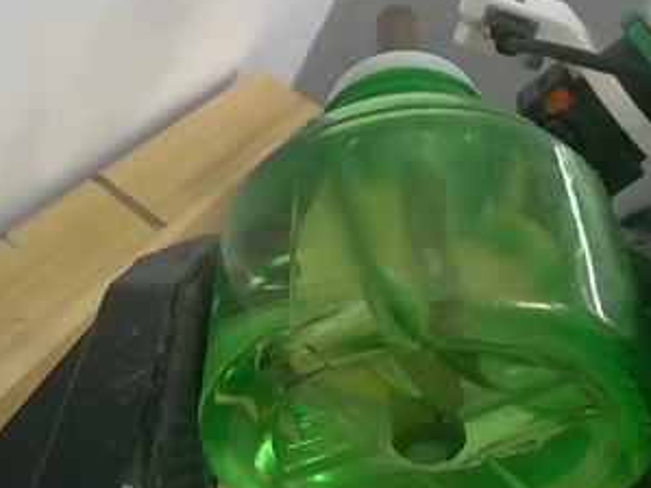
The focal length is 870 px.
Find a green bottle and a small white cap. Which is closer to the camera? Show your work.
Green bottle: pixel (436, 371), depth ≈ 7.3 cm
Small white cap: pixel (397, 59), depth ≈ 11.3 cm
Compare the depths: 7.3 < 11.3
Answer: green bottle
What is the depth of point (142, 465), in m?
0.06
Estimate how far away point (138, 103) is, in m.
0.45
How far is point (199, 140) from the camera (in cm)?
51.6
